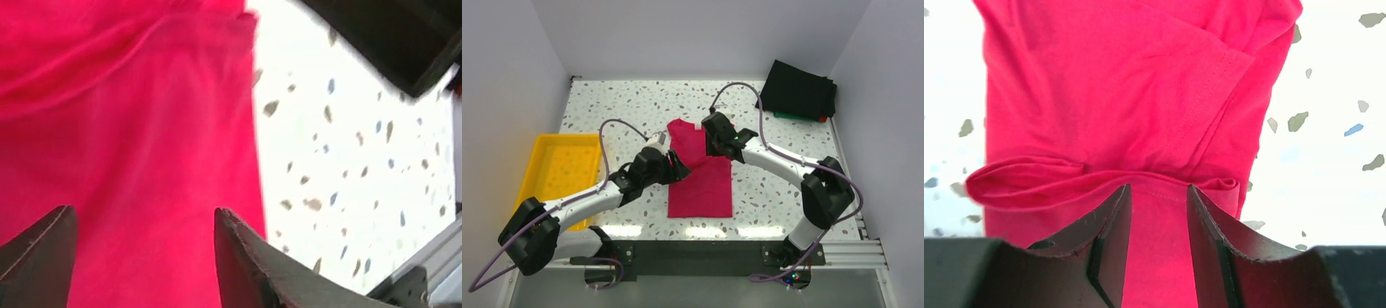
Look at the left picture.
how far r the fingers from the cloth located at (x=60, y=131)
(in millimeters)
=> The cloth located at (x=60, y=131) is 86 mm away.
